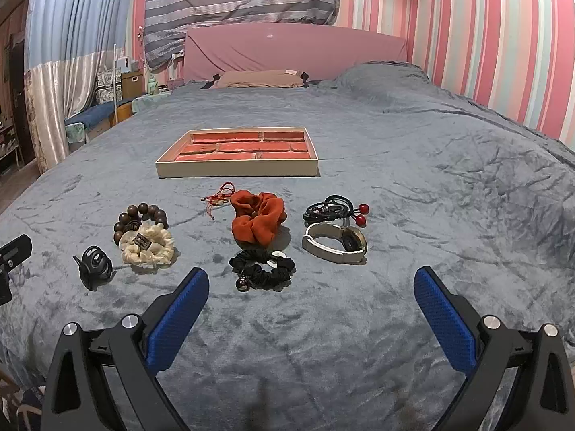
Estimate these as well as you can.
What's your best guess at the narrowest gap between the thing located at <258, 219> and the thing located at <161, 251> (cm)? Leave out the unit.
7.8

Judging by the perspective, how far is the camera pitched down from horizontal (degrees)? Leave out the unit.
36

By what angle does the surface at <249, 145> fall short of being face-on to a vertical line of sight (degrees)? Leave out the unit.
1

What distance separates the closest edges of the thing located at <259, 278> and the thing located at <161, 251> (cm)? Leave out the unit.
7.2

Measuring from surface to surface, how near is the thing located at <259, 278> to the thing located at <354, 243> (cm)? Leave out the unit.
3.5

